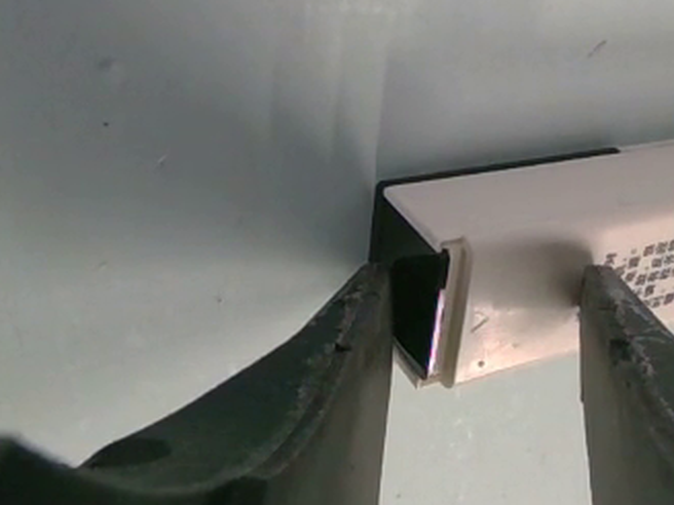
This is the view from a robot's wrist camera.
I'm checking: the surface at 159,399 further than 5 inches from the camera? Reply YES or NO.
YES.
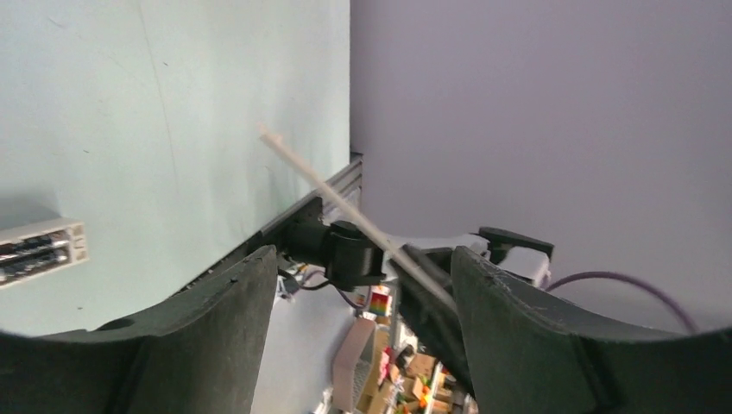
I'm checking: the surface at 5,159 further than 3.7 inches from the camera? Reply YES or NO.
YES.
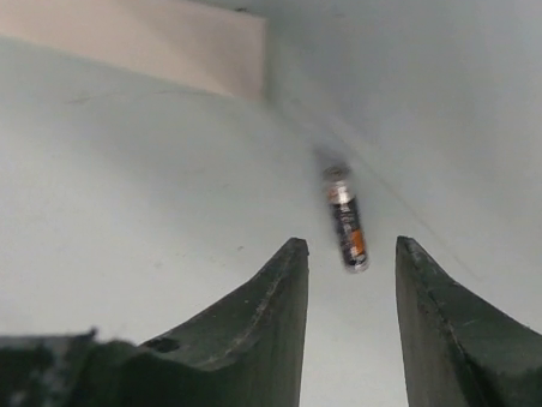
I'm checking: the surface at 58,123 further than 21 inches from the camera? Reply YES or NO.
NO.
